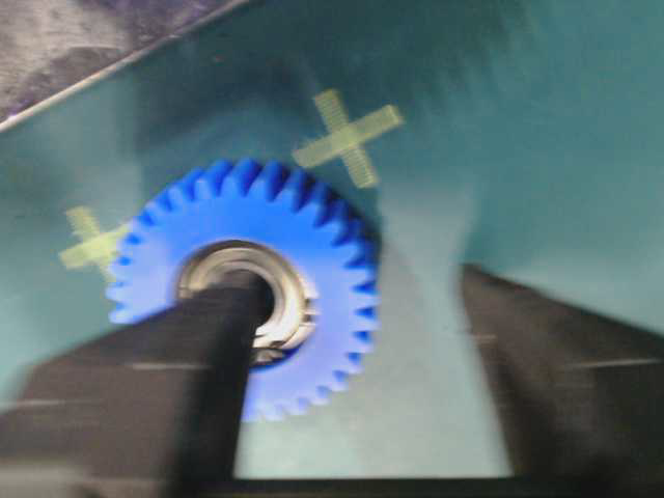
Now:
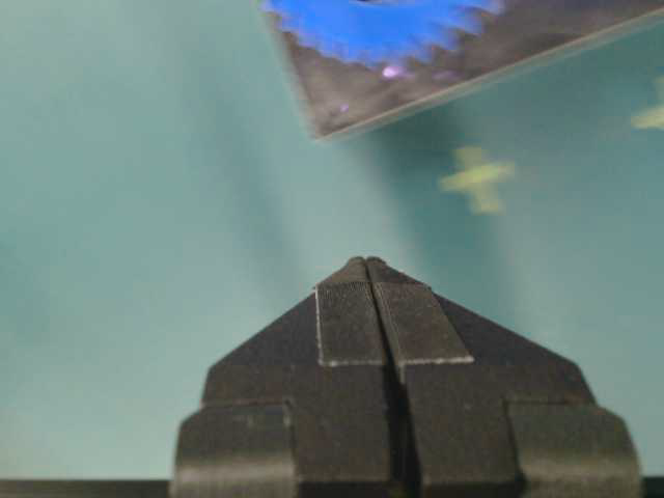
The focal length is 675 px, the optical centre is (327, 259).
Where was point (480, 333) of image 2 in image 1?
on the gripper
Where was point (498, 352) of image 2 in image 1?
on the gripper
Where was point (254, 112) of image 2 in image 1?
out of view
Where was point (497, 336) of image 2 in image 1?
on the gripper
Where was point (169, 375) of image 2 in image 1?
out of view
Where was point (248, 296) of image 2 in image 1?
out of view
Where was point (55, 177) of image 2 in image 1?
out of view
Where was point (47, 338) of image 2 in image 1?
out of view
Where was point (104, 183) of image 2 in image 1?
out of view
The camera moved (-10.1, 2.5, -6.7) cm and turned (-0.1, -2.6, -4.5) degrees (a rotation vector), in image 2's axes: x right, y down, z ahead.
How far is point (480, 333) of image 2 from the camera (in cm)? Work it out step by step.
In image 1: it moves with the camera, so can't triangulate
Estimated depth ≈ 10.3 cm
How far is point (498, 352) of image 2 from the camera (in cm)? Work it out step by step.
In image 1: it moves with the camera, so can't triangulate
Estimated depth ≈ 9.7 cm
